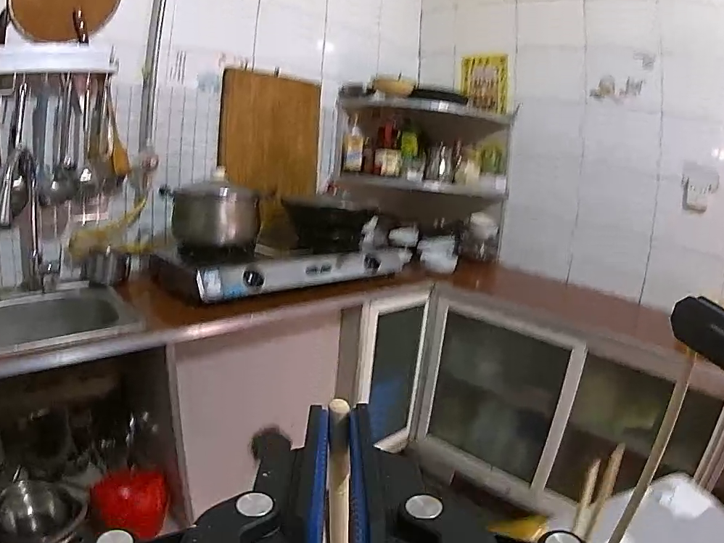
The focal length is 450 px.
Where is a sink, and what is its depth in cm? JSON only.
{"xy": [33, 323], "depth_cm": 85.8}
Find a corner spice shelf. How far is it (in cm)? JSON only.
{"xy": [425, 152], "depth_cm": 182.8}
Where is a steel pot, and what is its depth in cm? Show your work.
Pixel: (215, 214)
Edge pixels: (206, 181), (226, 246)
Size in the image = √((226 - 206)² + (246 - 181)²) = 68 px
True size ≈ 17.6 cm
Depth = focal length · true size / size in the image = 450 · 17.6 / 68 = 116.5 cm
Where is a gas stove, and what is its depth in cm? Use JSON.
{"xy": [280, 272], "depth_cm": 113.4}
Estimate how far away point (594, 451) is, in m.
1.17
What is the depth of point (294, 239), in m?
1.49
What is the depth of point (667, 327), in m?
1.16
